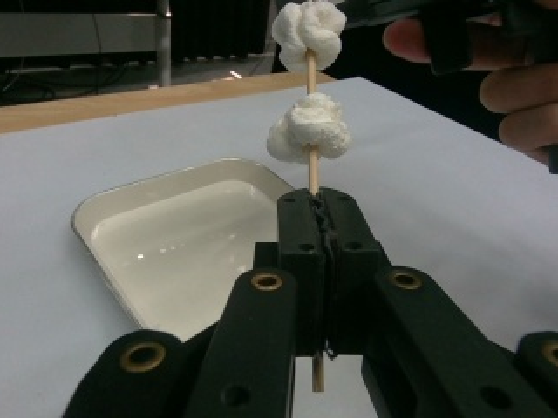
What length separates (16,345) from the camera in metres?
0.182

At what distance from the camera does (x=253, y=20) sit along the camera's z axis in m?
2.338

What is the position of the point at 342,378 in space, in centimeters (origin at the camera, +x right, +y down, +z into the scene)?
(3.3, 8.9, 19.7)

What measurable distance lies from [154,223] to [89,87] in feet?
5.889

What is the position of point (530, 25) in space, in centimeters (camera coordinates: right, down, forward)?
(11.0, -8.1, 16.5)

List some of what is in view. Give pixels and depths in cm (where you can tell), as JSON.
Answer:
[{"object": "skewer", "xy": [311, 171]}, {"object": "top marshmallow", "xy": [307, 26], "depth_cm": 15.3}]

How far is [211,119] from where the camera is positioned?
1.332 feet

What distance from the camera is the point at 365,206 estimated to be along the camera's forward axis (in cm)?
32.4

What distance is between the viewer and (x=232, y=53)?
2.367 m

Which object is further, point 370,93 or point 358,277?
point 370,93

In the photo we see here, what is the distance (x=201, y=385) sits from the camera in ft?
0.158

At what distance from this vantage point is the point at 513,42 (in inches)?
7.38

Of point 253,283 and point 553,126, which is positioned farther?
point 553,126

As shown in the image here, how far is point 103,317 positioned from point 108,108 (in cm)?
30.3

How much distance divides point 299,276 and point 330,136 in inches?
2.81

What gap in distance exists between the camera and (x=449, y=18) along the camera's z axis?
0.597 ft

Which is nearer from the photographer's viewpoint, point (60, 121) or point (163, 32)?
point (60, 121)

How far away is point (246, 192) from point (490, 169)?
0.287 meters
